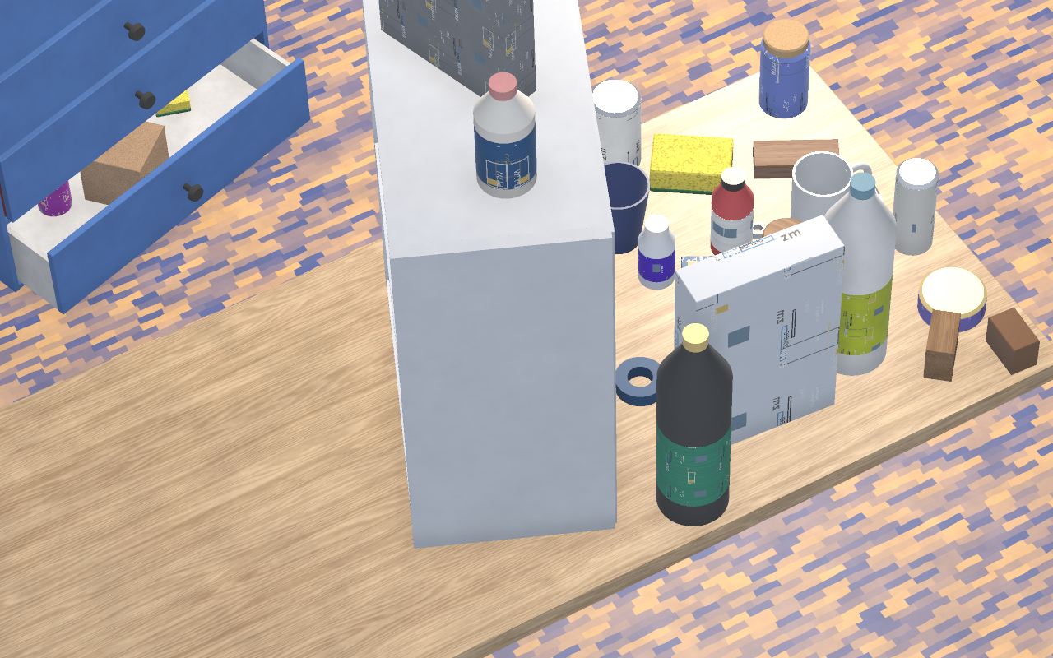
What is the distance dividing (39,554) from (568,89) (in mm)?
870

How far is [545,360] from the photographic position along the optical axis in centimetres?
407.1

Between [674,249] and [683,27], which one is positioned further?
[683,27]

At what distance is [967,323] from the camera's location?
449.5 centimetres

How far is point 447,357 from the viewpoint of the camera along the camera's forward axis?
4049 millimetres

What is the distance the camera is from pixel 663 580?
5.169 m

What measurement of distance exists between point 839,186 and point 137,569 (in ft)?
3.369

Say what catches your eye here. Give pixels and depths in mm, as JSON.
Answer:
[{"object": "can", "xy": [915, 206], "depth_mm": 4513}]

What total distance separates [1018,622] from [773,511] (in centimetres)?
86.4

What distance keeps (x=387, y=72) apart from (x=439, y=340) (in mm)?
314

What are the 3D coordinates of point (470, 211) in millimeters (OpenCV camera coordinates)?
(-61, -128, 3949)

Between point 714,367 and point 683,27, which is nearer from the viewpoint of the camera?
point 714,367

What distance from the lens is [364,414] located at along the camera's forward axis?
14.603 feet

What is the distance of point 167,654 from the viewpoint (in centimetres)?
423.3

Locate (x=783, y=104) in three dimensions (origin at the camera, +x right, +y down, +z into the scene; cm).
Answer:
(33.5, -29.3, 471.6)

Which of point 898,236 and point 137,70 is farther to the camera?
point 137,70

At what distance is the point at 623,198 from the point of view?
461.0 centimetres

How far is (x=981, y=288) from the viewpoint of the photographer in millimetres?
4509
